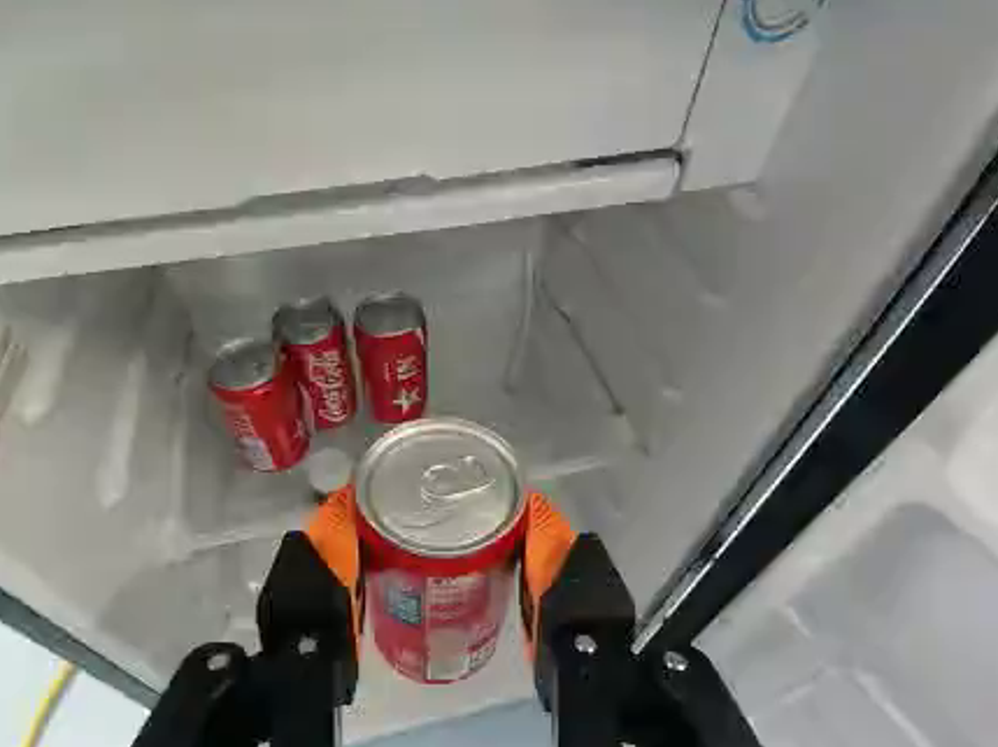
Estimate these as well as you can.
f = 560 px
<question>After a vertical flip of this frame, where would the fridge at (750, 157) appear: right or left?</question>
<answer>right</answer>
<question>Which side, left or right, should the arm veer to avoid clipping the fridge at (750, 157)?</question>
<answer>left</answer>
